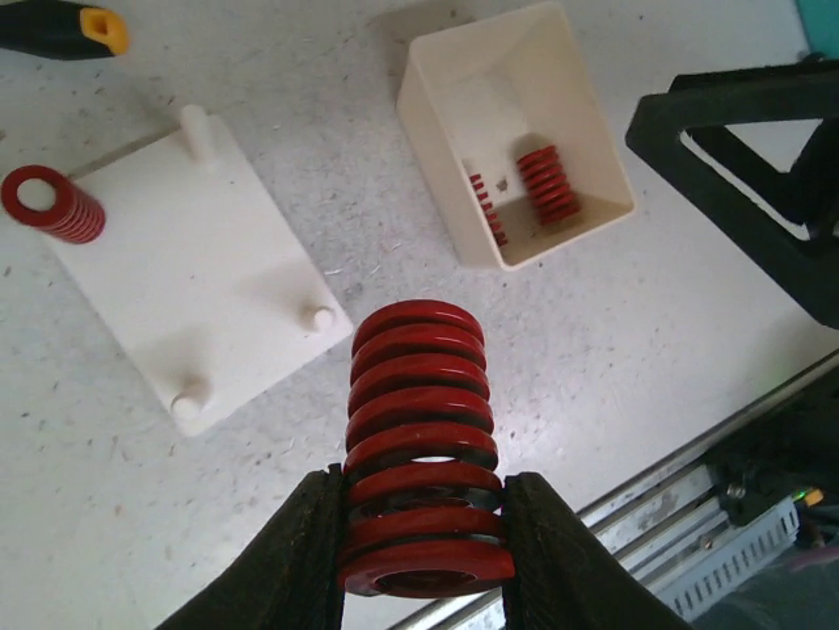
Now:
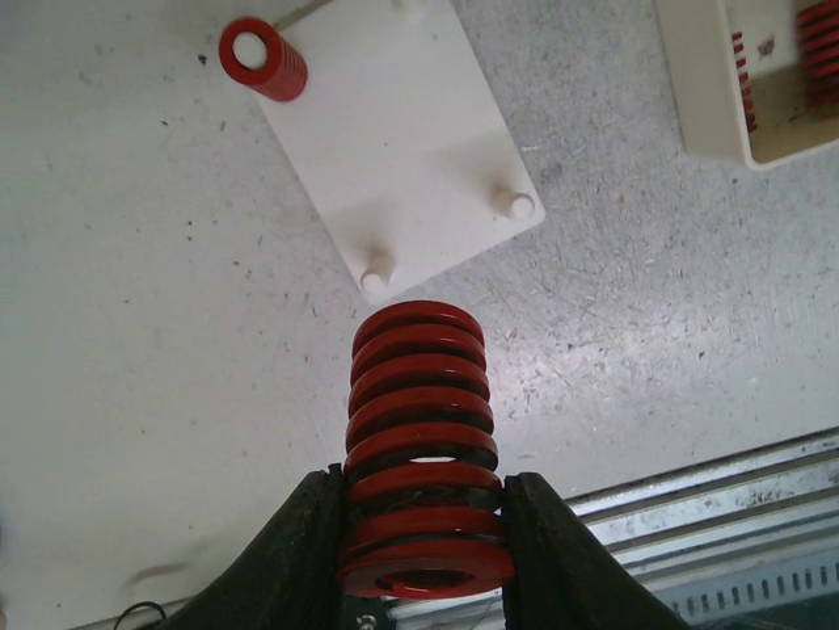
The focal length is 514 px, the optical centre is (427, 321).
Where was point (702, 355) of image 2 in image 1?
[513, 435]
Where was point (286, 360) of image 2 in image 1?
[91, 517]
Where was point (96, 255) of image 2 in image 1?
out of view
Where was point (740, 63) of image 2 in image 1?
[482, 196]
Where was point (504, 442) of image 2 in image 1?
hidden
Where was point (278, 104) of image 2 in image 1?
[73, 246]
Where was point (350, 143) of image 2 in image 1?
[155, 279]
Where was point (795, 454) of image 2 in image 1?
[607, 511]
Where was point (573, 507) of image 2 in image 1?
[430, 614]
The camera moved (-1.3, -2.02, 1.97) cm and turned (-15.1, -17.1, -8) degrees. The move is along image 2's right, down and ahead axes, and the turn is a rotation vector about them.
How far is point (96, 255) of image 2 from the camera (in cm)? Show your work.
In image 1: out of view, so can't triangulate
Depth ≈ 32.1 cm
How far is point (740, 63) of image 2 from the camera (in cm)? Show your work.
In image 1: (482, 196)
Lens distortion: small
Corrected for the turn = (482, 196) rotated by (15.1, 17.1, 8) degrees = (696, 41)
Shift in x = 696 - 740 = -44 px
Pixels from centre = 696 - 427 = 269 px
Depth = (focal length * move right - pixels from centre * move ahead) / shift = (514 * (-1.3) - 269 * 1.97) / (-44) = (-668.2 - 529.93) / (-44) = -1198.13 / (-44) = 27.2 cm
